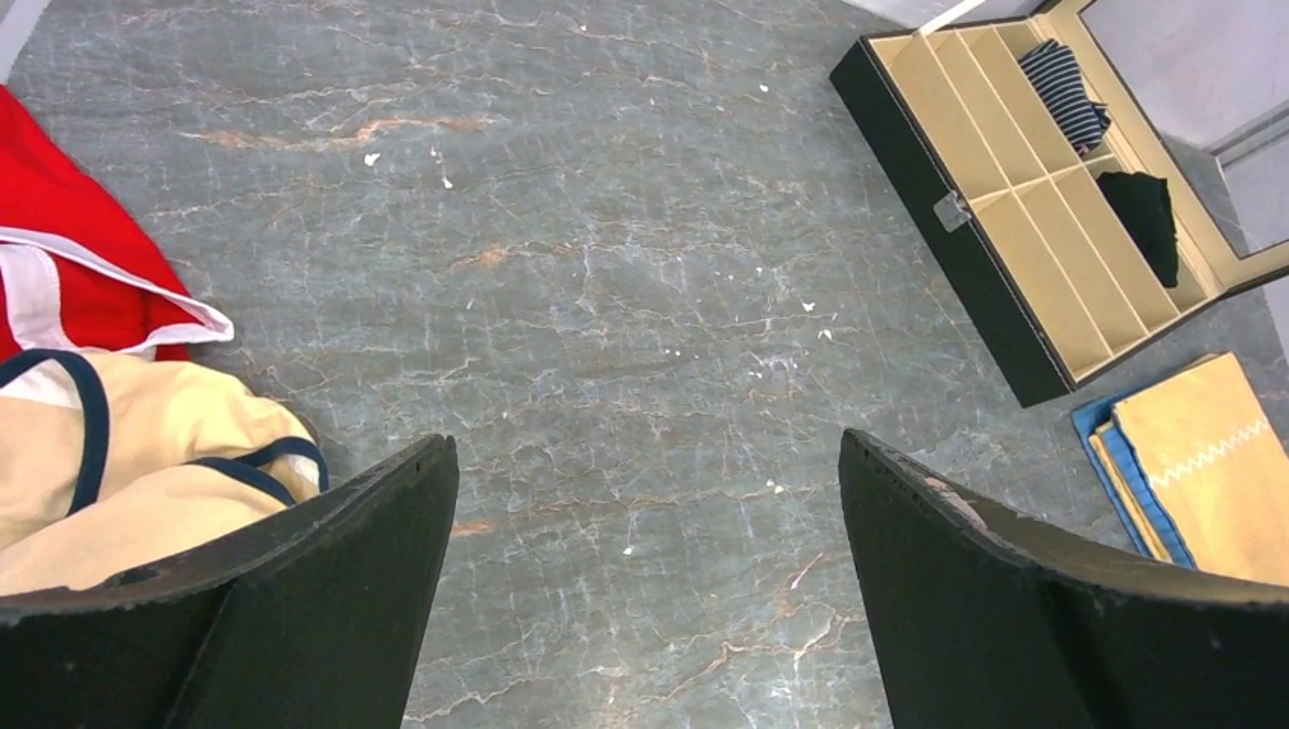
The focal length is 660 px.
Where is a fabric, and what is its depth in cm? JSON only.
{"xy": [1049, 64], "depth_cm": 61.3}
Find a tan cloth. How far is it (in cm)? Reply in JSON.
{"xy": [190, 416], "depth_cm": 29.8}
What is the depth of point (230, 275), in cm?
35.7
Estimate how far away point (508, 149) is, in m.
0.446
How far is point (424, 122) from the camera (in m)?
0.431
